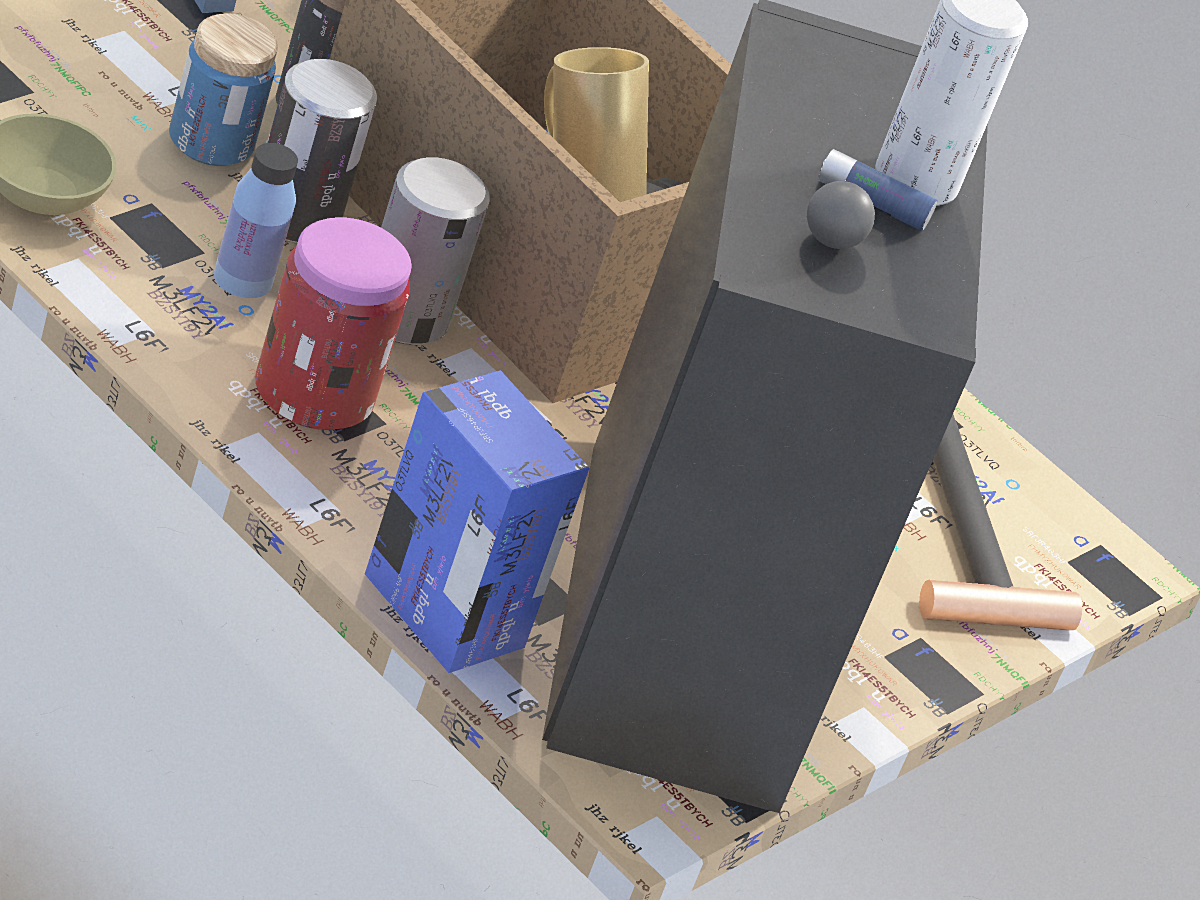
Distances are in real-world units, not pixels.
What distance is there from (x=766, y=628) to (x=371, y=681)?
42.19 inches

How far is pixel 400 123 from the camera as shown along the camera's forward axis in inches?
110.35

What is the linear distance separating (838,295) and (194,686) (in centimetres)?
123.0

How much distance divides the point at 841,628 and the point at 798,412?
168 mm

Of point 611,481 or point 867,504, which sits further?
point 611,481

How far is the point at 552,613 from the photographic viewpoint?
2.592 meters

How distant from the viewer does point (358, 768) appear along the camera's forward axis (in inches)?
131.98

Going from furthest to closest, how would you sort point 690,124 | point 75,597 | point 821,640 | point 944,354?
point 75,597
point 690,124
point 821,640
point 944,354

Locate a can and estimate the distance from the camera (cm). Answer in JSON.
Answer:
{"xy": [952, 94], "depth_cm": 231.5}

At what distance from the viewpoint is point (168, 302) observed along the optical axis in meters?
2.725

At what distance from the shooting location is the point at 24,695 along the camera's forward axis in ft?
10.860

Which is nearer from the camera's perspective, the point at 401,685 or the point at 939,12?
the point at 939,12

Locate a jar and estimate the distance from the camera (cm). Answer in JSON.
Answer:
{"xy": [224, 90], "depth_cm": 280.4}

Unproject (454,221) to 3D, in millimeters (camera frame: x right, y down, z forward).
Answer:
(-99, -156, 2687)

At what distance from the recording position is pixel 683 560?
7.825 feet

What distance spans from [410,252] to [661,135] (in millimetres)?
267

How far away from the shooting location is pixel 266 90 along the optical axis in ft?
9.266

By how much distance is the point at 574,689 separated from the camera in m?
2.461

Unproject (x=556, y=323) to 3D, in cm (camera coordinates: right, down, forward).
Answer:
(-3.0, -8.8, 272.9)
